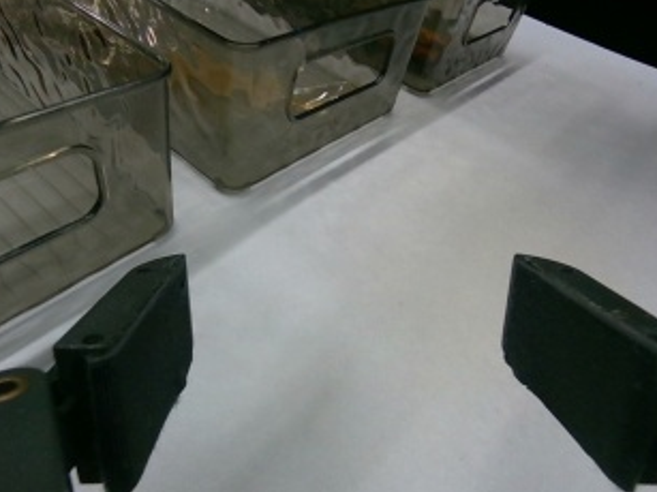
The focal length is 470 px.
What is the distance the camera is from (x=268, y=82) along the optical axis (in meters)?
0.198

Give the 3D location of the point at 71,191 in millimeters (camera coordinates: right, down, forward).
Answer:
(-117, -25, 207)

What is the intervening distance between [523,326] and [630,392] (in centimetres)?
2.5

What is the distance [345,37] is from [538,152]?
170 millimetres

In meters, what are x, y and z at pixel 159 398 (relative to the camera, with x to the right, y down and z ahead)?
(-0.030, 0.027, 0.079)

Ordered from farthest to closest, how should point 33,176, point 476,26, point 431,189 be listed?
1. point 476,26
2. point 431,189
3. point 33,176

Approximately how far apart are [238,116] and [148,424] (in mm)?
153

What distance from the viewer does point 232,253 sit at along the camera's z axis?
8.08 inches

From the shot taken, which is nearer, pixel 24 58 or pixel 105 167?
pixel 105 167

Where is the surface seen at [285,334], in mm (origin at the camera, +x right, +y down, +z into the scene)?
(-17, 35, 182)

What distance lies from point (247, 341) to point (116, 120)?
90mm

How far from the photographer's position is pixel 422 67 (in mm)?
332

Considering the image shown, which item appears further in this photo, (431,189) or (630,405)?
(431,189)

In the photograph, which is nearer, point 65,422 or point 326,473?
point 65,422

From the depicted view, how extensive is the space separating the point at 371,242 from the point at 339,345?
0.204 feet

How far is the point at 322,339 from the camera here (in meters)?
0.184

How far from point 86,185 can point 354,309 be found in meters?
0.137

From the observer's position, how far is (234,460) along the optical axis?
0.145 meters

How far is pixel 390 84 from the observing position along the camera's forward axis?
290 millimetres

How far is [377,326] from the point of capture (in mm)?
193

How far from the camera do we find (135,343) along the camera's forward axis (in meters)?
0.069

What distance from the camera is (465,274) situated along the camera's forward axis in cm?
22.5

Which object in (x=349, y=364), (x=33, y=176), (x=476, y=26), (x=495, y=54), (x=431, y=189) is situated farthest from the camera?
(x=495, y=54)
